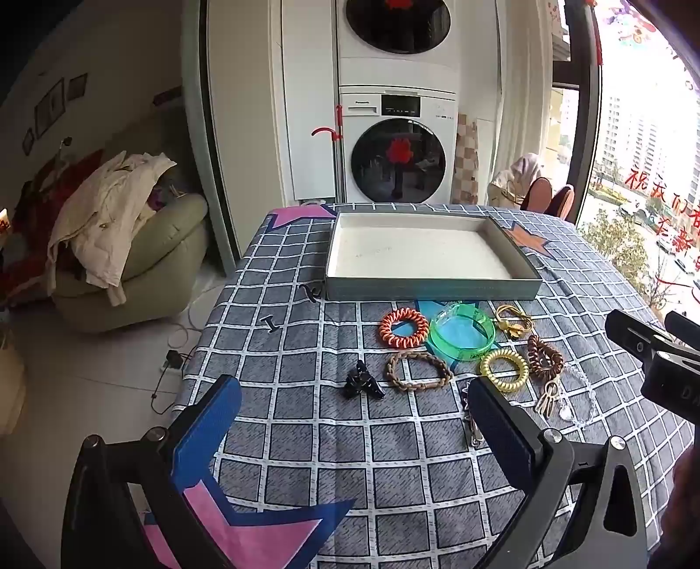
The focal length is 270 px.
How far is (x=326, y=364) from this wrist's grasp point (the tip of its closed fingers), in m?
0.131

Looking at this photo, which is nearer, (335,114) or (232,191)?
(335,114)

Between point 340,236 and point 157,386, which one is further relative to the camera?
point 157,386

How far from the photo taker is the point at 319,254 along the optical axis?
0.417 m

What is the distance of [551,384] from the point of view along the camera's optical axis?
21.6 cm

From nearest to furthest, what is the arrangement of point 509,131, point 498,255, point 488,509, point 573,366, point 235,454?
point 488,509 < point 235,454 < point 573,366 < point 498,255 < point 509,131

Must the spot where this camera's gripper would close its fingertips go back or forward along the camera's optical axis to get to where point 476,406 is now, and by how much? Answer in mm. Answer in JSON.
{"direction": "back", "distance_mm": 37}

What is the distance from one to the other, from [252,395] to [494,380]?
232mm

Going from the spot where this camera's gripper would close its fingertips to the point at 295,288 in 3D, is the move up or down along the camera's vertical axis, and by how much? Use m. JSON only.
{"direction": "up", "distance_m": 0.049}

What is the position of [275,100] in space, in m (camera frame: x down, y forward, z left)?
(-0.777, 0.813, 0.303)

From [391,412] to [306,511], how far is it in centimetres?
11.0

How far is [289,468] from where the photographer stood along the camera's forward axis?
0.590ft

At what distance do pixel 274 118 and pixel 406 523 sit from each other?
1160mm

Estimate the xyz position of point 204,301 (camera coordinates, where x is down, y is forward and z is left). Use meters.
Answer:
(0.010, 1.198, 0.733)

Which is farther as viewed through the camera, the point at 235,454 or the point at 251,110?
the point at 251,110

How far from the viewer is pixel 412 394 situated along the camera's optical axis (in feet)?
0.755

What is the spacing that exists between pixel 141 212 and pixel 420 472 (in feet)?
3.951

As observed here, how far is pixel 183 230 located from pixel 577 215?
68.26 inches

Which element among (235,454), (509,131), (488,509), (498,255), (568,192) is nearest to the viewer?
(488,509)

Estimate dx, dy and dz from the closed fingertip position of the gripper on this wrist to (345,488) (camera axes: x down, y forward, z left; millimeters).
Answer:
(106, 36, 5)

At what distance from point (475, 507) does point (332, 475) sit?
0.378 feet

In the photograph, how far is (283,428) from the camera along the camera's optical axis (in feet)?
0.682

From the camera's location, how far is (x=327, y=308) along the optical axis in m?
0.322

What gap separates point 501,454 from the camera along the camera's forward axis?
70 millimetres

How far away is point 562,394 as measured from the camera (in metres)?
0.207

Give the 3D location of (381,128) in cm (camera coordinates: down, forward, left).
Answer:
(-83.3, 112.2, -14.0)

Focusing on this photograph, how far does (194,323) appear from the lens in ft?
3.534
